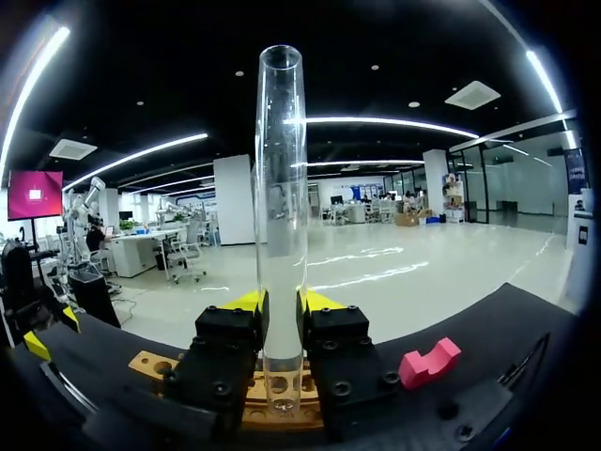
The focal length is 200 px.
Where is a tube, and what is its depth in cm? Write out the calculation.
Location: (283, 196)
Edge pixels: (255, 229), (306, 229)
Size in pixels = 306 - 255 = 51 px
True size ≈ 2.1 cm
Distance from the camera = focal length * true size / size in pixels = 200 * 2.1 / 51 = 8.2 cm
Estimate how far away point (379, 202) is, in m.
5.611
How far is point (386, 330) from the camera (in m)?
1.297
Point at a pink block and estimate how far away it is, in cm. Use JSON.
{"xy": [416, 366], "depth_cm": 14.9}
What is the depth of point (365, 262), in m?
2.879
